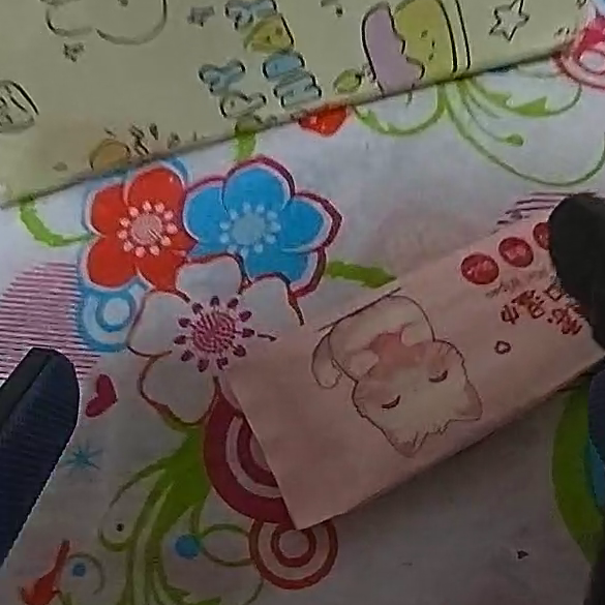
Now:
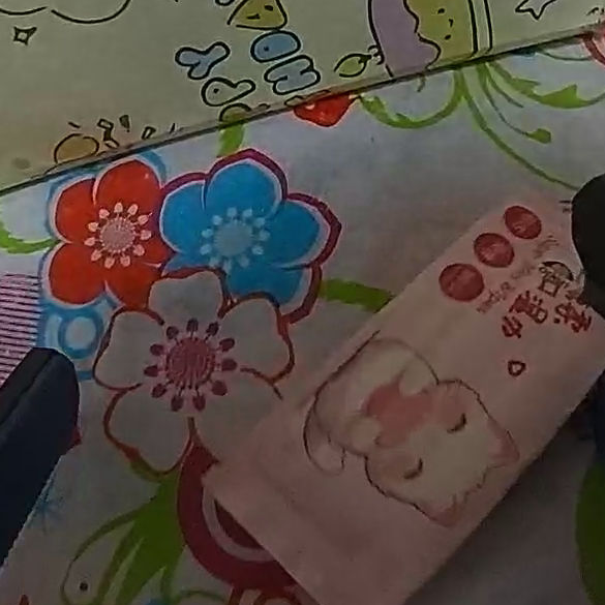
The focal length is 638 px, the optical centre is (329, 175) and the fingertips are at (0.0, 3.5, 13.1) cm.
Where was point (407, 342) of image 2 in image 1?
[399, 302]
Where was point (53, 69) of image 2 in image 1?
[95, 83]
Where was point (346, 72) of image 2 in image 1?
[344, 88]
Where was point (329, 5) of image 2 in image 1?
[329, 30]
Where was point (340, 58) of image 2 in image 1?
[338, 75]
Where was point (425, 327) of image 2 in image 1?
[414, 294]
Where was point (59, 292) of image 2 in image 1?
[96, 277]
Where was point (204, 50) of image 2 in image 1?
[223, 67]
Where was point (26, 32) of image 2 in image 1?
[74, 50]
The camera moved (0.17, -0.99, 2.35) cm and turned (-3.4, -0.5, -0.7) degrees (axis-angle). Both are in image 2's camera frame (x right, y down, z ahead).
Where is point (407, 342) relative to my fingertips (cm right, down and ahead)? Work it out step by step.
Match in image 1: (399, 302)
Lens distortion: small
With the camera's turn undone = (399, 302) rotated by (3.4, 0.5, 0.7) degrees = (403, 264)
Parallax in y = 264 - 342 = -78 px
Pixels from centre = 264 - 175 = 89 px
Depth = (focal length × move down - pixels from centre × move ahead) / parallax = (638 × (-0.99) - 89 × 2.35) / (-78) = (-631.62 - 209.15) / (-78) = -840.77 / (-78) = 10.8 cm
Right of the camera = (x - centre x) × depth / focal length = (407 - 329) × 10.8 / 638 = 1.3 cm
Down from the camera = (y - centre y) × depth / focal length = (342 - 175) × 10.8 / 638 = 2.8 cm
Offset = (right, down, depth) - fingertips = (1.3, 2.8, 10.8) - (0.0, 3.5, 13.1) = (1.3, -0.7, -2.3) cm
Between the fingers? maybe
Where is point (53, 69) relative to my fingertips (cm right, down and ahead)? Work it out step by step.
Match in image 1: (95, 83)
Lens distortion: too large to triangulate
Depth by eye ≈ 12.1 cm
Right of the camera ≈ -5.7 cm
Down from the camera ≈ -2.2 cm
Offset = (right, down, depth) - fingertips = (-5.7, -2.2, 12.1) - (0.0, 3.5, 13.1) = (-5.7, -5.7, -1.0) cm
Between the fingers? no
